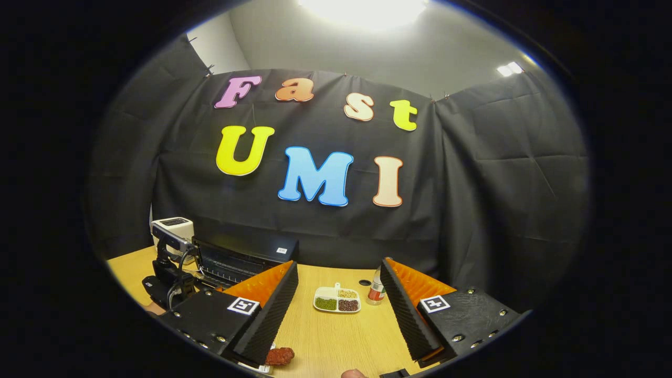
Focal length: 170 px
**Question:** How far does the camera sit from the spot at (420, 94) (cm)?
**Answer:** 98.7 cm

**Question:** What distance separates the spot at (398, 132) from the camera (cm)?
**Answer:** 87.5 cm

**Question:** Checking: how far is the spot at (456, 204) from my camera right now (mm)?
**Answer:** 739 mm

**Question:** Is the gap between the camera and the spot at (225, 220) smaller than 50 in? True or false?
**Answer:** true

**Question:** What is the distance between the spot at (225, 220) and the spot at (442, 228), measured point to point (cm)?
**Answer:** 116.8 cm

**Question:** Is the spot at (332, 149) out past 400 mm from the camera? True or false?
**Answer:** true

